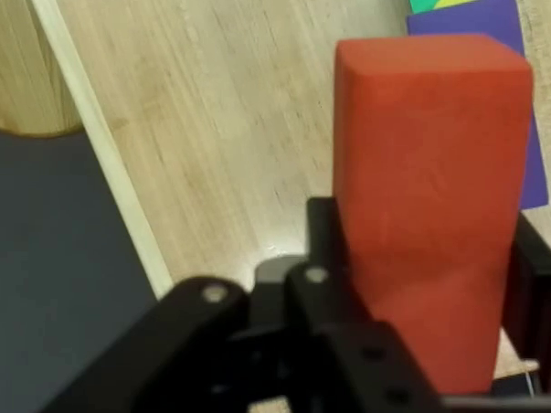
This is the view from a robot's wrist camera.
The surface at column 53, row 299 is how far from the camera? [inches] A rough figure will do.
Answer: 71
Which is nearer in depth, the red block at column 432, row 176 or the purple block at column 470, row 18?
Answer: red block
Can you see whether the surface at column 358, row 234 or the surface at column 272, row 158 is farther from the camera?
Answer: surface at column 272, row 158
between the surface at column 135, row 312 and the surface at column 82, row 19 which is further from camera
Answer: surface at column 135, row 312
How far off is the red block at column 432, row 176 from the purple block at column 470, row 18? [inches] A rough figure will do.
Answer: 4
camera to the surface at column 285, row 96 distance pls
[inches] A rough figure will do.
Answer: 19
Based on this photo, what's the distance between the surface at column 82, row 19 and the surface at column 272, row 158? [inches] A rough figure will do.
Answer: 7
How far into the scene is the surface at column 428, row 159, counting from the camera? [inches] A rough figure will do.
Answer: 5
